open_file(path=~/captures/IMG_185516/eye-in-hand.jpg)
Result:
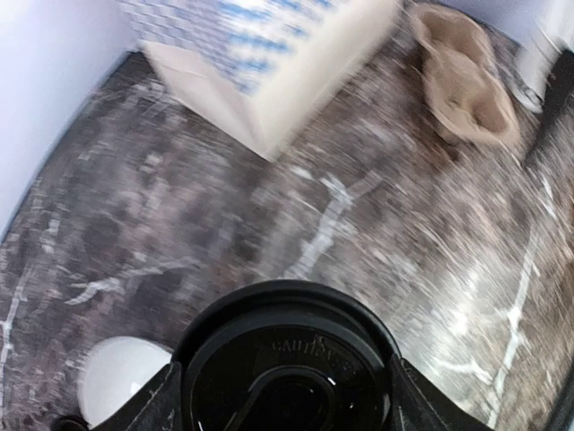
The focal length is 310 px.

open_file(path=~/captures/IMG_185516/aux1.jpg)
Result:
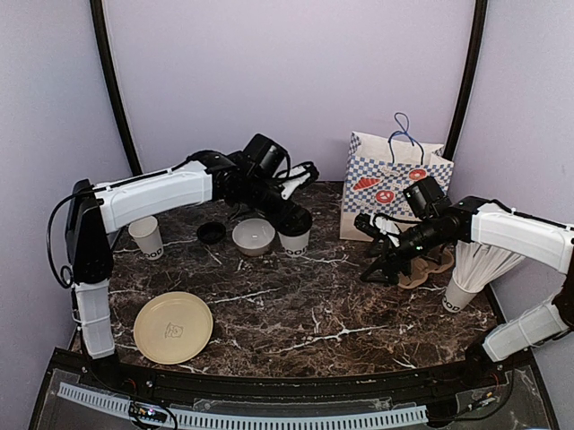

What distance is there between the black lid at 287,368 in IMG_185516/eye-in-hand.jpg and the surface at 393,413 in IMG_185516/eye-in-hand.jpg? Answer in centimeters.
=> 3.6
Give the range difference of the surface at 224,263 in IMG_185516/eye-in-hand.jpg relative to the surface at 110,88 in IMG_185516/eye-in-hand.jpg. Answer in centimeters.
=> -8.4
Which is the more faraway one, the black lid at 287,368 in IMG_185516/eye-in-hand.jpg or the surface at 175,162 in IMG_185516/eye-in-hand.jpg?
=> surface at 175,162 in IMG_185516/eye-in-hand.jpg
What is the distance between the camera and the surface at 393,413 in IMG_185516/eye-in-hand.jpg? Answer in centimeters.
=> 6.3
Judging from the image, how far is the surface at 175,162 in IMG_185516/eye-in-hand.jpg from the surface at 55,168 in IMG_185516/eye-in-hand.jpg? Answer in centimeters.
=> 19.0
